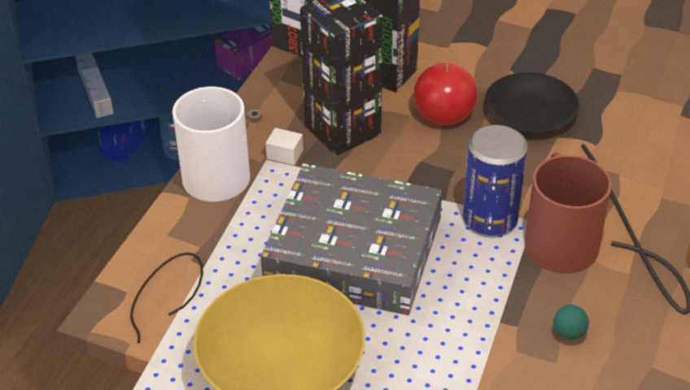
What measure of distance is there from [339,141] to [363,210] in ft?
0.504

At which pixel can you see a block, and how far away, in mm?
(284,146), 1522 mm

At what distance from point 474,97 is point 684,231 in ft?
1.012

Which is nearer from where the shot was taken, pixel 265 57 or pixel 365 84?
pixel 365 84

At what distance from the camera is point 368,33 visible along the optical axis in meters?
1.448

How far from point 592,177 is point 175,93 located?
5.028 ft

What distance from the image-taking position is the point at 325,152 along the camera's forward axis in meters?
1.553

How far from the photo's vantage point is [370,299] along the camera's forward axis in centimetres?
135.6

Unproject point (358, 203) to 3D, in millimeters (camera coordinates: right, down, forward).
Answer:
(15, 10, 1416)

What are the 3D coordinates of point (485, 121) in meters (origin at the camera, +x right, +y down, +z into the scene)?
(0.182, -0.095, 1.593)

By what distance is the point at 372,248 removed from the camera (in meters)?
1.364

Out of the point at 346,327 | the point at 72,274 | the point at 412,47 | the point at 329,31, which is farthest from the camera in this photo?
the point at 72,274

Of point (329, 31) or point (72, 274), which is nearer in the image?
point (329, 31)

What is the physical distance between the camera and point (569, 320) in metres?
1.306

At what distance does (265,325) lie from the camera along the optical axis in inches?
52.72

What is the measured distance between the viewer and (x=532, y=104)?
1.610 meters

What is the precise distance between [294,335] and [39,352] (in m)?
1.299

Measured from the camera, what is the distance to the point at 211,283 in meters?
1.395
